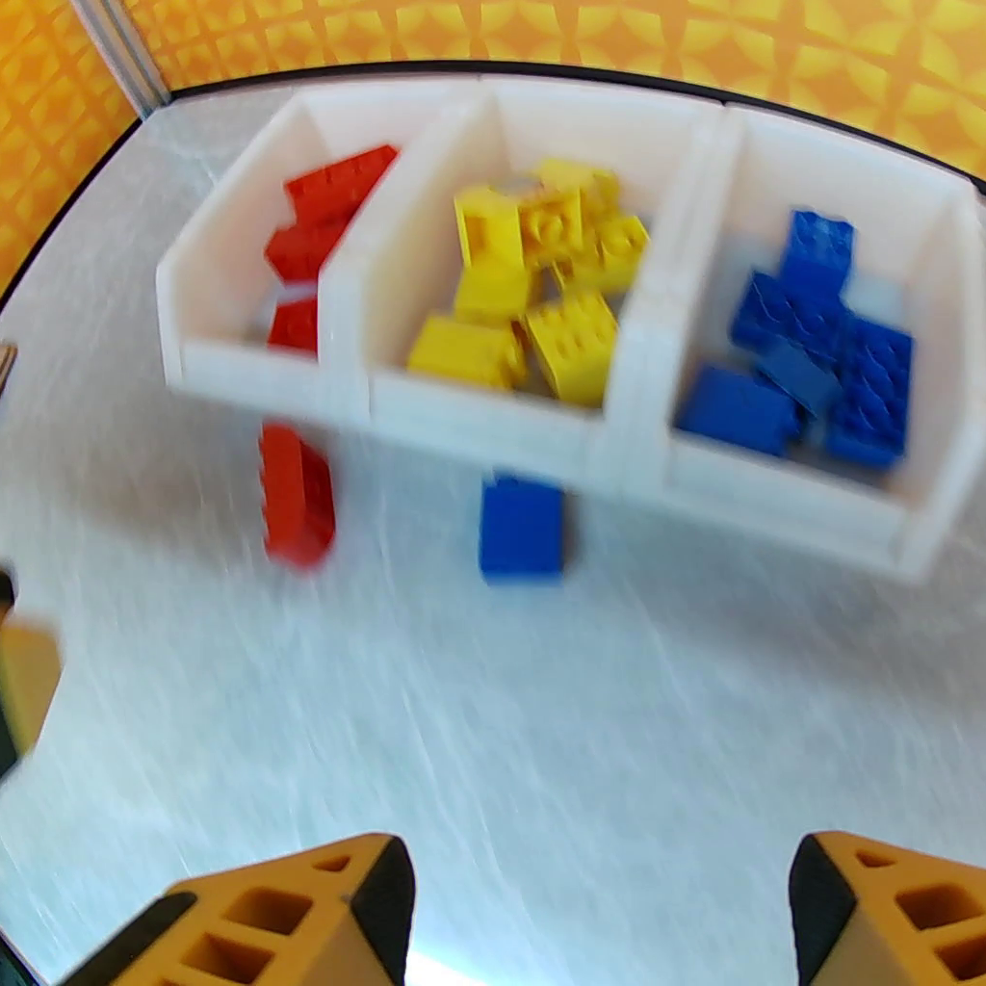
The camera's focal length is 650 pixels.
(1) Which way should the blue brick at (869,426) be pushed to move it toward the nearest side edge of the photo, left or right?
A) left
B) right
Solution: B
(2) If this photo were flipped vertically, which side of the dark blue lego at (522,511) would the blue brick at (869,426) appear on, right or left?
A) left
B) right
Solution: B
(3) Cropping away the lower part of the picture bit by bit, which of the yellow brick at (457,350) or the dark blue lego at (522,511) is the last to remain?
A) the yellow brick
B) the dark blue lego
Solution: A
